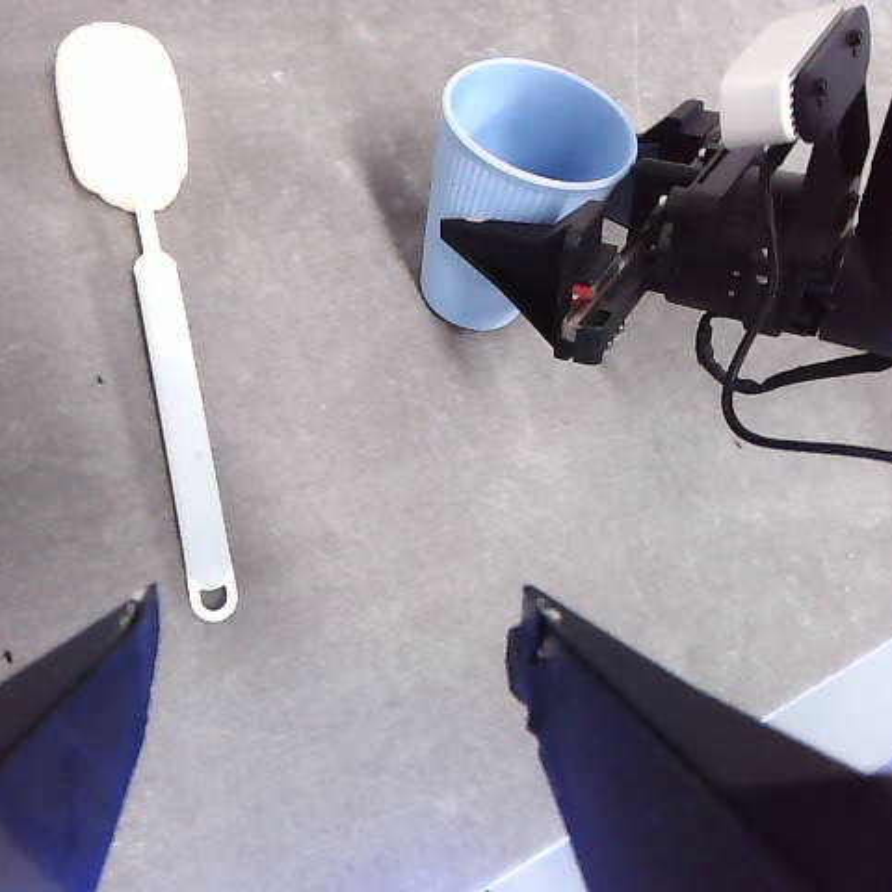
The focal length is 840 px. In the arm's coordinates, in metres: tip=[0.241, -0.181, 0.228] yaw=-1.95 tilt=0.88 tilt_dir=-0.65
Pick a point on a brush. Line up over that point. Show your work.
Brush: pixel (162, 300)
Going straight down, the gripper lands at: (164, 775)
Offset right in the image: about -0.021 m
Offset up in the image: about 0.198 m
Image right, in the arm's axes = (cos(yaw), sin(yaw)) = (cos(-1.95), sin(-1.95)) = (-0.370, -0.929)
Image up, in the arm's axes = (-sin(yaw), cos(yaw)) = (0.929, -0.370)
Move = offset right * image right + offset up * image up = -0.021 * (-0.370, -0.929) + 0.198 * (0.929, -0.370) = (0.192, -0.054) m
Goal = tip + move = (0.241, -0.181) + (0.192, -0.054) = (0.433, -0.235) m
Length of the move = sqrt(0.192^2 + (-0.054)^2) = 0.199 m
Lined up before the move (within 0.02 m)? 0.199 >= 0.02, so no
